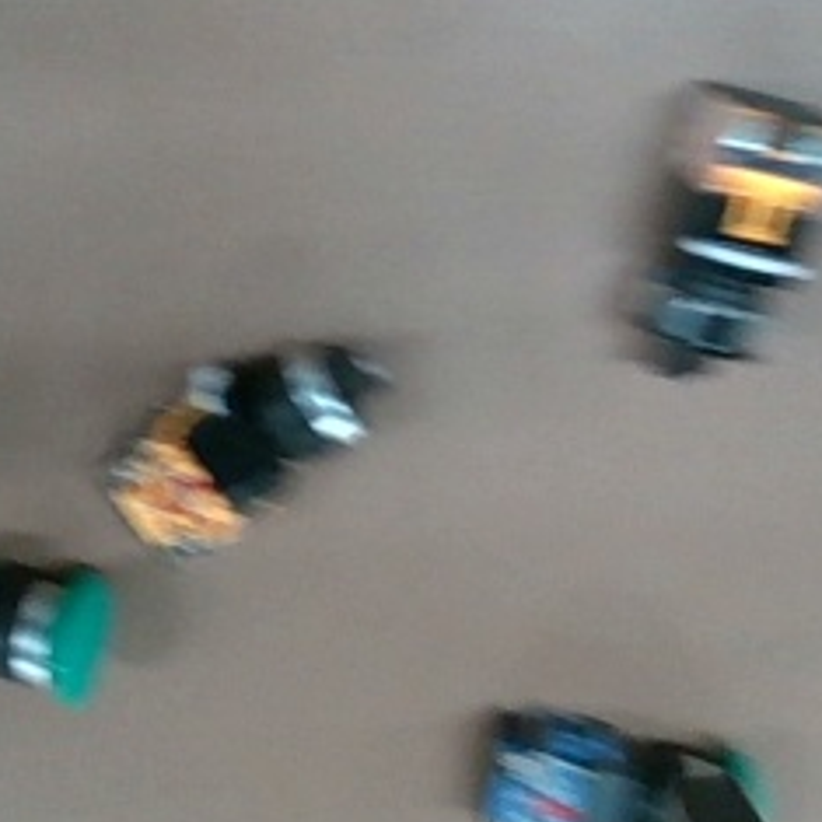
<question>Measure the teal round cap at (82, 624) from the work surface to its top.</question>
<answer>It stands 31 millimetres high.</answer>
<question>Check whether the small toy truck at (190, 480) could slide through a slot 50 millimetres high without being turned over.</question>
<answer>Yes</answer>
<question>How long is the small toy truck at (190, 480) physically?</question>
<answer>76 millimetres.</answer>
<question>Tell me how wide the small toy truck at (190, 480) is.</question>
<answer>40 millimetres wide.</answer>
